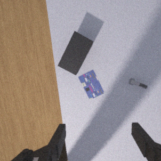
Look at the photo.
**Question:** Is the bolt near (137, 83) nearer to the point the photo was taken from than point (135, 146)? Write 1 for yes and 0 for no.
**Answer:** 1

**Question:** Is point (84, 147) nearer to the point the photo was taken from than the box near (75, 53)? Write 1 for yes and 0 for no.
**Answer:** 0

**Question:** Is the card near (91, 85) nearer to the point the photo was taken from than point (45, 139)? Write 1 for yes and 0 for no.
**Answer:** 1

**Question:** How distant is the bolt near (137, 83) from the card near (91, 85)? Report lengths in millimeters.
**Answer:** ~144 mm

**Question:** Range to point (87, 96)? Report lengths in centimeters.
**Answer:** ~41.8 cm

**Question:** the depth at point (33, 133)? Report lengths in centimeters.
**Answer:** ~153.2 cm

